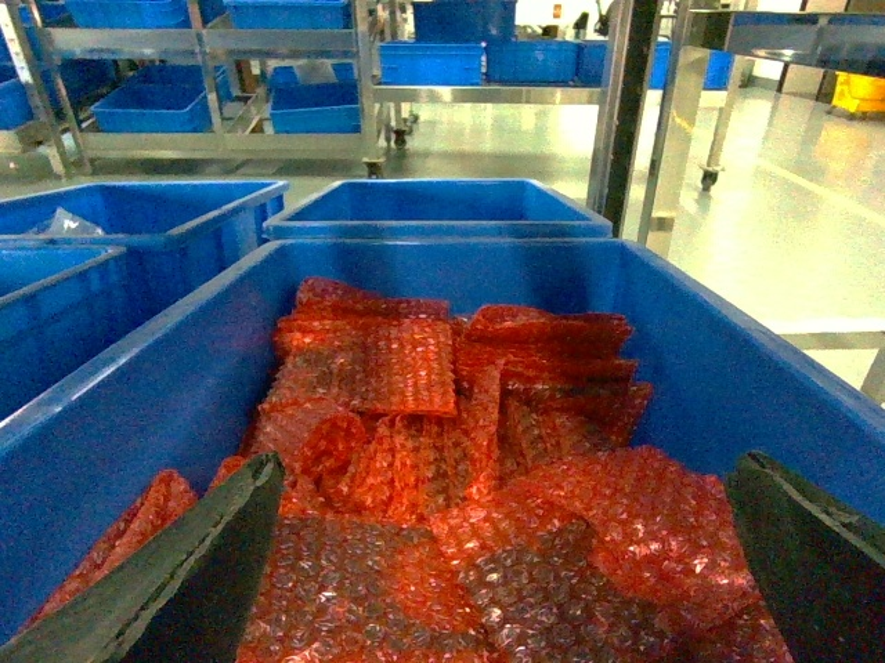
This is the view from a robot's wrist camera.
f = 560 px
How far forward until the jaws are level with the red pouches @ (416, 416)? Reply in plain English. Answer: The approach depth from the fingertips to the red pouches @ (416, 416) is about 22.9 cm.
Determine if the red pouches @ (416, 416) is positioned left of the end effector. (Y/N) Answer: Y.
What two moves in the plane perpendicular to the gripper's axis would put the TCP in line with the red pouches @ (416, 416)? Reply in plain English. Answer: To center the red pouches @ (416, 416) on the tool axis, the gripper moves 3.6 cm to the left and 16.5 cm down.
